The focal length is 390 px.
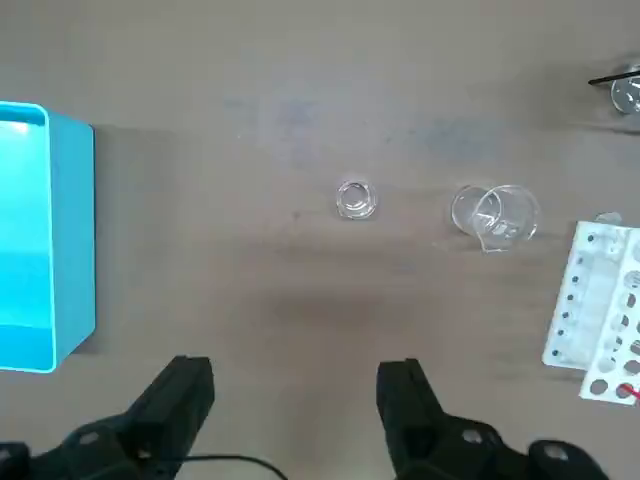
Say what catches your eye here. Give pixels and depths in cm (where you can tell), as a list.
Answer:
- white test-tube rack [600,320]: 50.4 cm
- beaker [355,200]
- graduated cylinder [495,214]: 54.2 cm

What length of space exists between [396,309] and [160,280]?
34.8cm

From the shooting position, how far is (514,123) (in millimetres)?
521

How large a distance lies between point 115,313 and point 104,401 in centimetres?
14.9

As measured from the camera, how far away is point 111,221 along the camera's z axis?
54.5 centimetres

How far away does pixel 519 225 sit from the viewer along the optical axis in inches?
21.52

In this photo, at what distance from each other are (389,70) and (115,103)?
1.209 feet

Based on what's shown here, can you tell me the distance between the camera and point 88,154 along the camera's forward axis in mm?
515

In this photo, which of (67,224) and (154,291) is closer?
(67,224)

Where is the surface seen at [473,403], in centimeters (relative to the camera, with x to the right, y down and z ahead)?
(23.4, 24.9, 59.9)

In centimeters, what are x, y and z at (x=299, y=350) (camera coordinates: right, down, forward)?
(-3.6, 16.0, 58.2)

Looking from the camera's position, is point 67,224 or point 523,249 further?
point 523,249

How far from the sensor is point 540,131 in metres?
0.523

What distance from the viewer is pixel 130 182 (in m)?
0.535

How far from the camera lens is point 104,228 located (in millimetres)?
547

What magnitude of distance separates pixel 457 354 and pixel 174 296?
431 mm

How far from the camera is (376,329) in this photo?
576 mm
